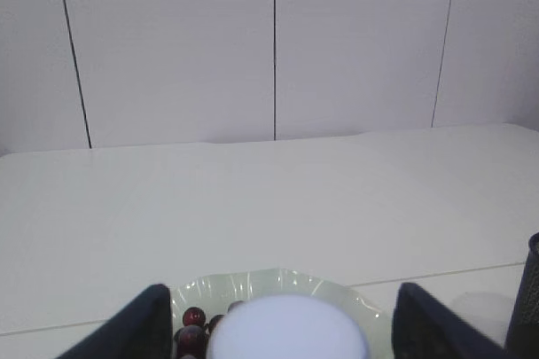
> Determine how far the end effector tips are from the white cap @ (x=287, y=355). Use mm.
24mm
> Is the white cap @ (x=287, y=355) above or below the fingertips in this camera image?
below
